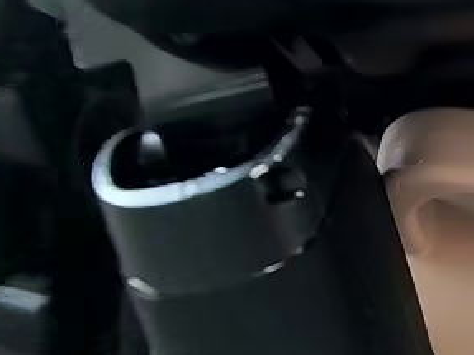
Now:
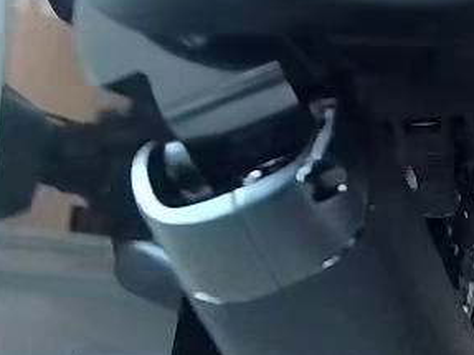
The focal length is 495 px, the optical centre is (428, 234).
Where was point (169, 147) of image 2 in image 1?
on the gripper
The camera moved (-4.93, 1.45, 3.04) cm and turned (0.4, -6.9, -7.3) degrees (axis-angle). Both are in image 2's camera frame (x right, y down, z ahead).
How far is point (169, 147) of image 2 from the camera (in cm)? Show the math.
In image 1: it moves with the camera, so can't triangulate
Depth by eye ≈ 6.4 cm
